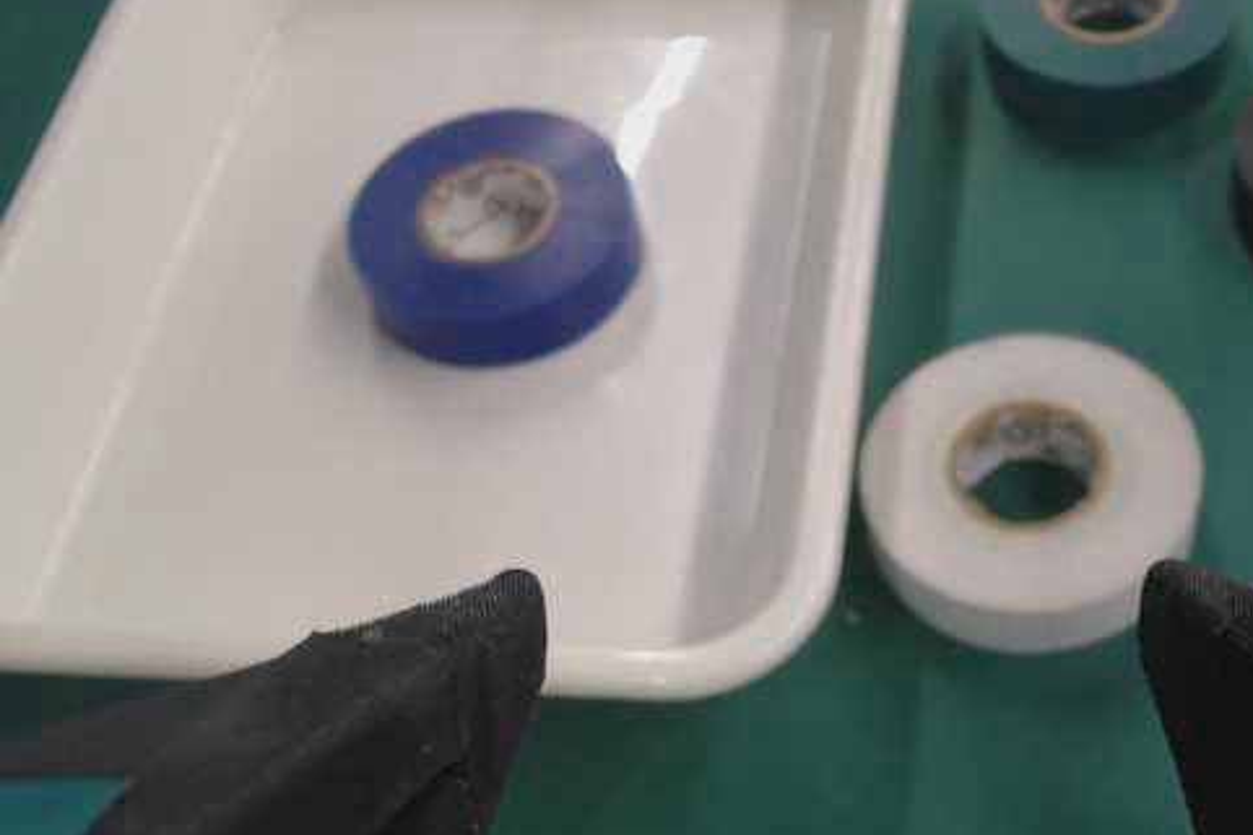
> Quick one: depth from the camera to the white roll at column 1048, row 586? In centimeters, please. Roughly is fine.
35 cm
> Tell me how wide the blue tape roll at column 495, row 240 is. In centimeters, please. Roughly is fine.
7 cm
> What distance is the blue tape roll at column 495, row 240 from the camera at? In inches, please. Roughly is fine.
17 in
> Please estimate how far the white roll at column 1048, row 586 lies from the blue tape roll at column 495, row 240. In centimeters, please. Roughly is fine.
18 cm
